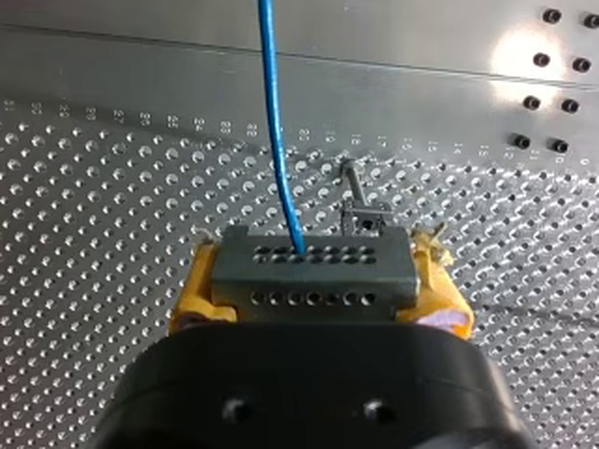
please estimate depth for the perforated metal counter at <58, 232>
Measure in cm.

Somewhere near 44.5 cm.

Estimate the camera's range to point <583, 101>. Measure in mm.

415 mm from the camera.

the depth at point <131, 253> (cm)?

I'd say 46.1 cm.

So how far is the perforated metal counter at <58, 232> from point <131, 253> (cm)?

~5.7 cm

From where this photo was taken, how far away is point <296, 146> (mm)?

About 431 mm.

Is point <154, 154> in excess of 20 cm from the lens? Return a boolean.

true

